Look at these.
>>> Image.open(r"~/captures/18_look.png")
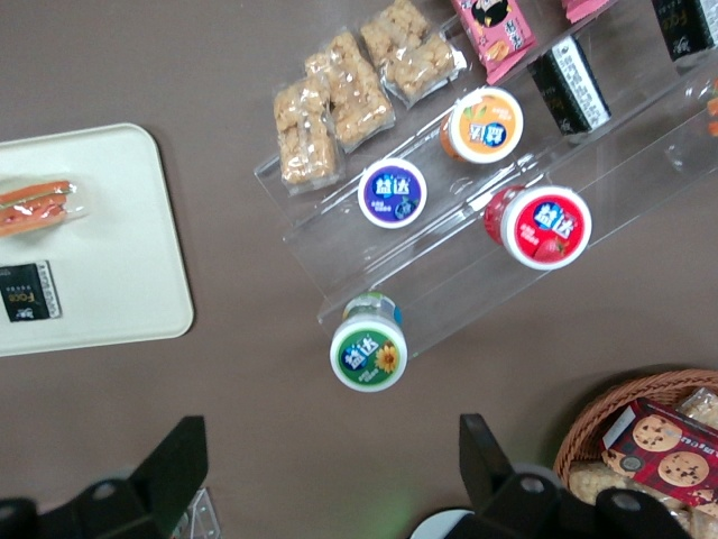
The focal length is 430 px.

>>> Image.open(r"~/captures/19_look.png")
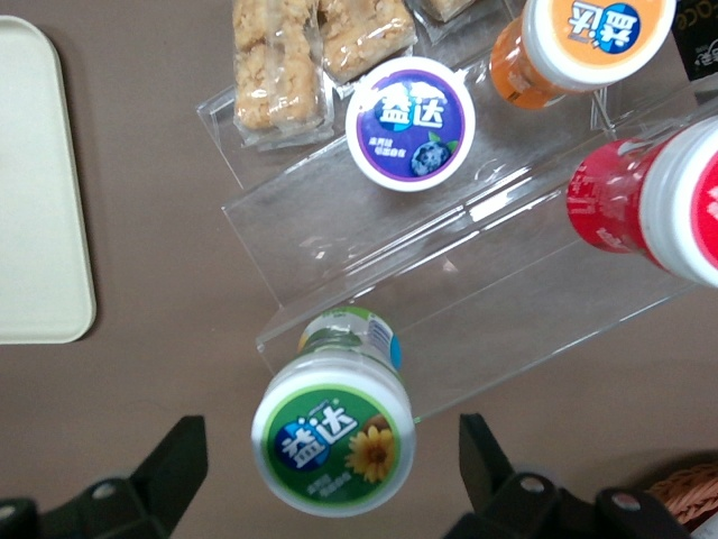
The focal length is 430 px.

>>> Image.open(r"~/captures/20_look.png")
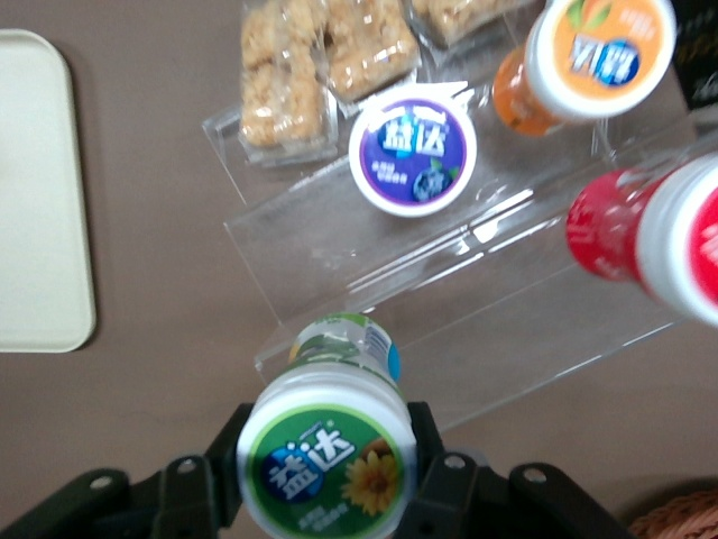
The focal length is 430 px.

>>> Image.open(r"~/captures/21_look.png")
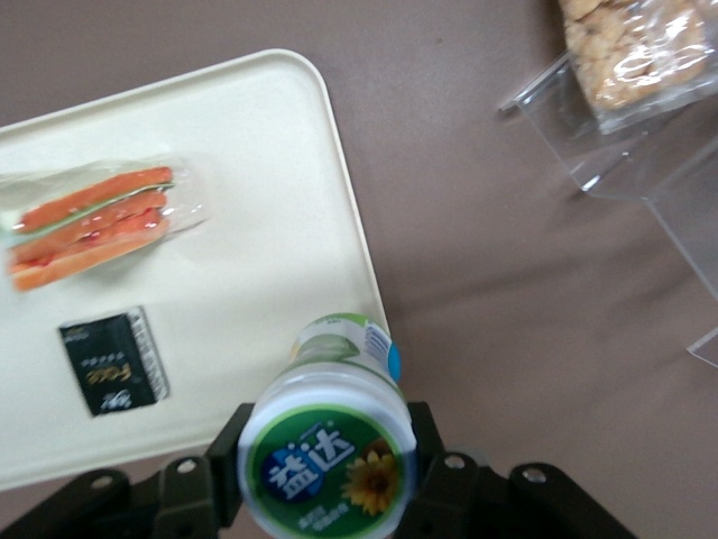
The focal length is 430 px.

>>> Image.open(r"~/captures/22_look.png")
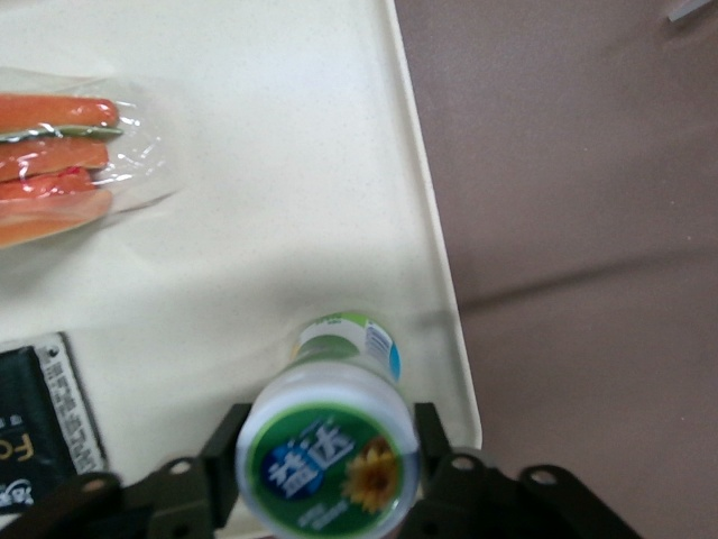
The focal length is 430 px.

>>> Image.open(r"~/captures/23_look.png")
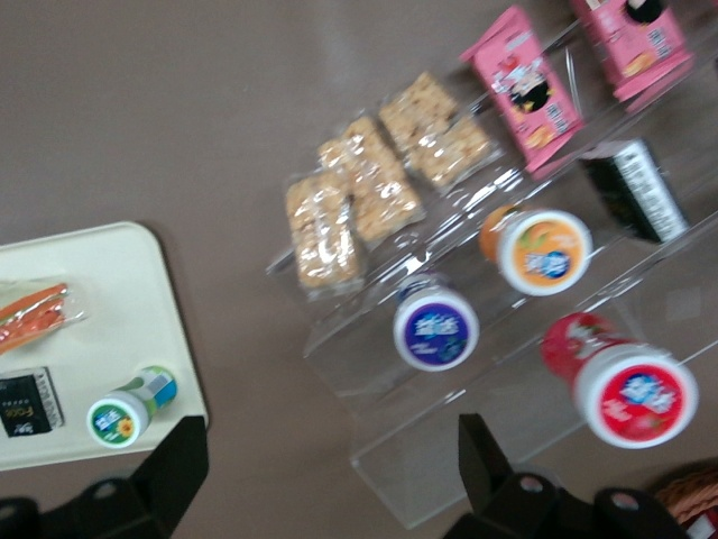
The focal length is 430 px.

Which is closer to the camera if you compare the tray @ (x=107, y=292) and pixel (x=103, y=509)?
pixel (x=103, y=509)
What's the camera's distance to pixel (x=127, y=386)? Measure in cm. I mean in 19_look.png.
about 39.8 cm
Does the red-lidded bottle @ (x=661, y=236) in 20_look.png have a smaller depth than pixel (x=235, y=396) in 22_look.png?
yes
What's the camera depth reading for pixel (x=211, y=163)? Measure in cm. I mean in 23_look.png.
about 44.7 cm
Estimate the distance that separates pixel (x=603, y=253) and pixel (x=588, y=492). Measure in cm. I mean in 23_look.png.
about 28.7 cm
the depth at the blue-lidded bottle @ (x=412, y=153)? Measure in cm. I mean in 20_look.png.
about 18.2 cm
